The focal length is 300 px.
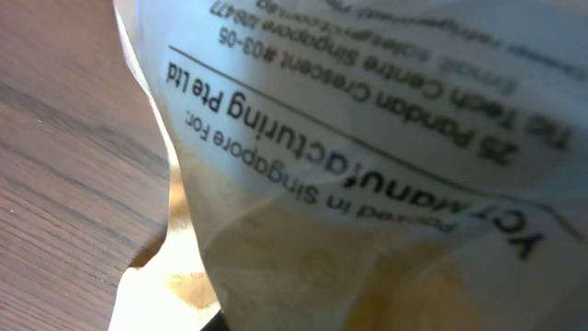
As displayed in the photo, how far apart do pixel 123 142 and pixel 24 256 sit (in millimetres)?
75

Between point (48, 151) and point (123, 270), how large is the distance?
54mm

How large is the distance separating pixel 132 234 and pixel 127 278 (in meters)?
0.02

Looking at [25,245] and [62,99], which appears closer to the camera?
[62,99]

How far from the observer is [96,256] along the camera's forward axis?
11.9 cm

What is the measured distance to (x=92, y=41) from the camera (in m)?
0.09

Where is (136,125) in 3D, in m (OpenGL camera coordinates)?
(-0.052, 0.013, -0.096)

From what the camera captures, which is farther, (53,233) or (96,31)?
(53,233)

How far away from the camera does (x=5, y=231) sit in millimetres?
118

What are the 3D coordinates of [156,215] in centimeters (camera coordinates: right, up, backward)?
(-5.1, -1.8, -11.0)

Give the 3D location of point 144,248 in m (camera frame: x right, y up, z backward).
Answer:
(-0.059, -0.032, -0.116)

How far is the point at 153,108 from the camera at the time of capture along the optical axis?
9.4cm

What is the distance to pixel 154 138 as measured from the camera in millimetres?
98

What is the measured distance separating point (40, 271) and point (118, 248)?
40mm

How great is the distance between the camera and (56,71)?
0.09m

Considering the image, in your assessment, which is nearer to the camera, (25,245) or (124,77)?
(124,77)

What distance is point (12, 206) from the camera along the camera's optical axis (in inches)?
4.45

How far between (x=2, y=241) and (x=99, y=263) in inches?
1.58

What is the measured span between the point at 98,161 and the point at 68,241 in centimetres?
4.1

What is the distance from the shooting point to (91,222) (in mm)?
113

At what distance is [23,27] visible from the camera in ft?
0.29
